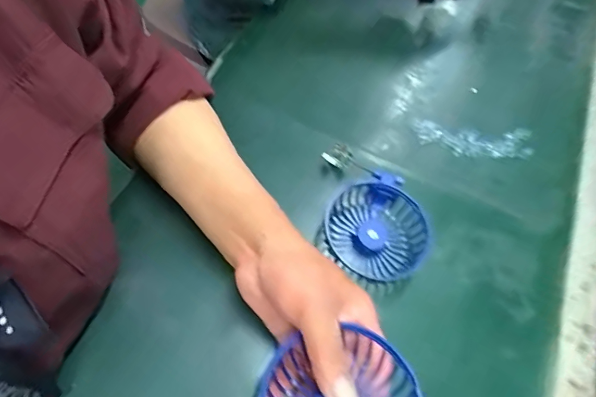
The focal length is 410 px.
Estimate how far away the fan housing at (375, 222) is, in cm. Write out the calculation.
Edges: (375, 173), (375, 283)
Actual size ≈ 10.0 cm
Size in pixels = 283 - 173 = 110 px
Distance = focal length * actual size / size in pixels = 410 * 10.0 / 110 = 37.3 cm
